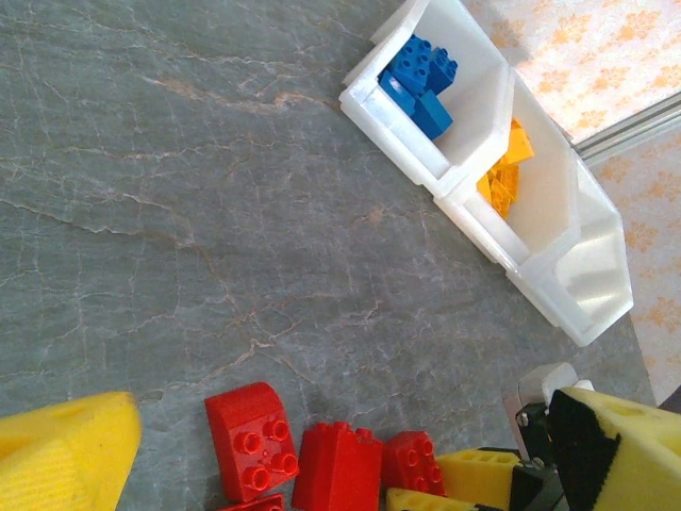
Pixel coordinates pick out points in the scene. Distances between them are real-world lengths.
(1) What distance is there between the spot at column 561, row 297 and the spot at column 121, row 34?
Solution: 42.2 centimeters
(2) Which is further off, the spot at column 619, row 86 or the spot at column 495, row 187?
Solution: The spot at column 619, row 86 is the farther one.
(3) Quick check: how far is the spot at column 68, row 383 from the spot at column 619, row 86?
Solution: approx 86.6 centimeters
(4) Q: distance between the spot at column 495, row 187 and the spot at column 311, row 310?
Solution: They're about 27.2 centimeters apart.
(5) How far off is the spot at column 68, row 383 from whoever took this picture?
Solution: Roughly 17.4 centimeters.
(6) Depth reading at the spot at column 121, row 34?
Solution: It's roughly 24.4 centimeters from the lens.
